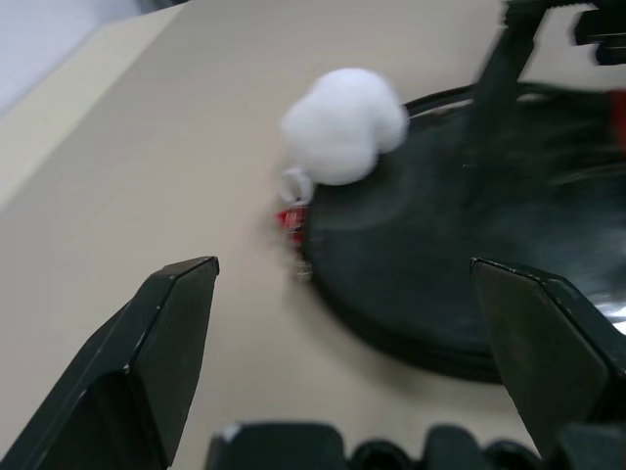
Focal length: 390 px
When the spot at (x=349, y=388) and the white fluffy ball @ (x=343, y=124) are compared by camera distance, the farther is the white fluffy ball @ (x=343, y=124).
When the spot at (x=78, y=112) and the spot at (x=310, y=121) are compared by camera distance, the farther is the spot at (x=78, y=112).
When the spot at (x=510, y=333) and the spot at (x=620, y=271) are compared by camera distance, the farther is the spot at (x=620, y=271).
